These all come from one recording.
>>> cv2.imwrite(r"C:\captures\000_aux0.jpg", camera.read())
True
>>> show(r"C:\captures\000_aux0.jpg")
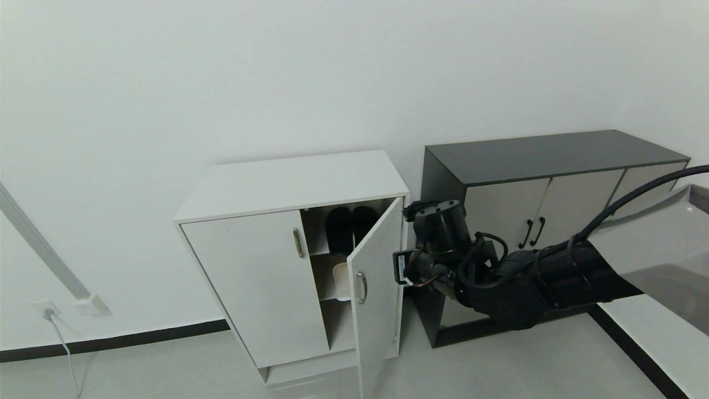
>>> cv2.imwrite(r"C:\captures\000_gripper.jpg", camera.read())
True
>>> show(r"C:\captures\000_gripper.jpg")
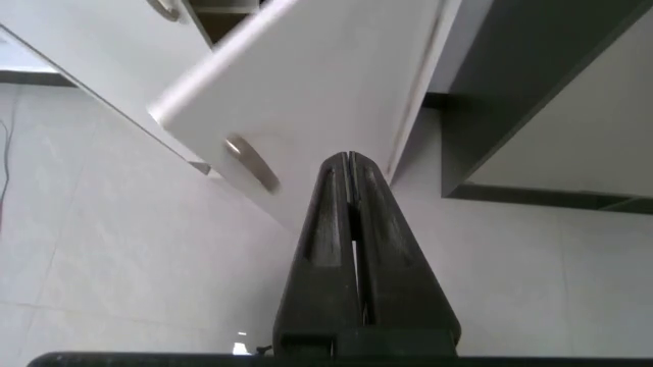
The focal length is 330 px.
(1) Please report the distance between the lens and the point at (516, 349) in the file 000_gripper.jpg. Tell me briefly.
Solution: About 80.8 centimeters from the camera.
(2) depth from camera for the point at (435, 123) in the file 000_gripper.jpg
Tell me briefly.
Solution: It's 100.7 centimeters away.
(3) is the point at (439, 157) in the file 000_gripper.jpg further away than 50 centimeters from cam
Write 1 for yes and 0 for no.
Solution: 1
